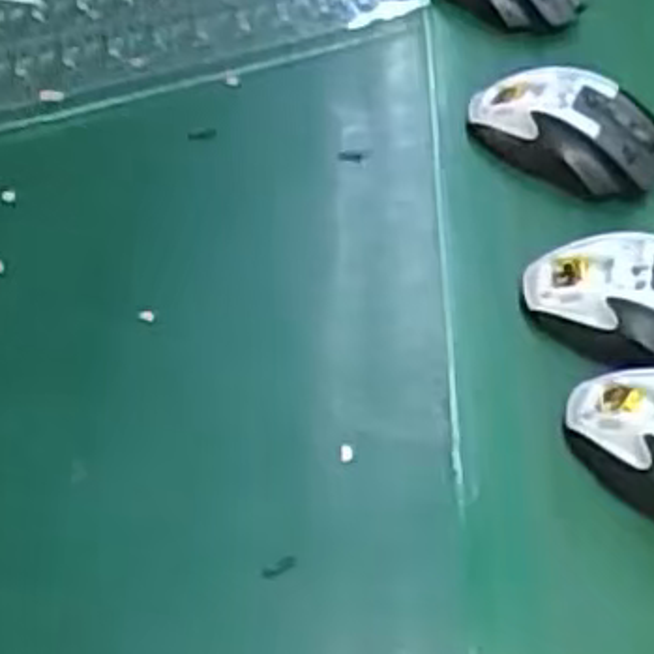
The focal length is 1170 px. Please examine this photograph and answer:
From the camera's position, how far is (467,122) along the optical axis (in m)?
0.71

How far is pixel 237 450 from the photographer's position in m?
0.52

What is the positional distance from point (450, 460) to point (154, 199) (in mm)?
212

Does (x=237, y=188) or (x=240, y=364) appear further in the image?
(x=237, y=188)

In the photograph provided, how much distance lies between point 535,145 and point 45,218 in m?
0.28

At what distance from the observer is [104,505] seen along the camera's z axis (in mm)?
498

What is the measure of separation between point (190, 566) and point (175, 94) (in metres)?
0.30

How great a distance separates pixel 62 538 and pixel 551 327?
0.27 meters

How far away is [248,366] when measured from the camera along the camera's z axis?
55.8cm

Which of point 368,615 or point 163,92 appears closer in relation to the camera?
point 368,615

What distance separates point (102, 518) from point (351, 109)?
0.31 metres

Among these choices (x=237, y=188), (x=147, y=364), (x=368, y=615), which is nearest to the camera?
(x=368, y=615)

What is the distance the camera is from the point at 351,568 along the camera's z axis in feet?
1.64

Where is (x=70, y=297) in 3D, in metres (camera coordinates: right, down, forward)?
(-0.125, -0.015, 0.567)

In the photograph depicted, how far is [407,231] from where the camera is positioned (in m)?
0.64

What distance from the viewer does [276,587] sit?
49.2 cm

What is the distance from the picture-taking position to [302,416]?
547mm

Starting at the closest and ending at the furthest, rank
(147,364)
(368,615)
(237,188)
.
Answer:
(368,615)
(147,364)
(237,188)

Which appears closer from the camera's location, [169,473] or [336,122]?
[169,473]

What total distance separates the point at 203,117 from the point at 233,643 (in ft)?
1.03

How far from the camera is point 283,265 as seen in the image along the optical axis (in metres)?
0.60

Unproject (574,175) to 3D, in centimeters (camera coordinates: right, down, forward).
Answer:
(14.3, -8.8, 68.6)

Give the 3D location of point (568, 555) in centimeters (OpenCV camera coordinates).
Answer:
(11.3, 10.7, 55.6)
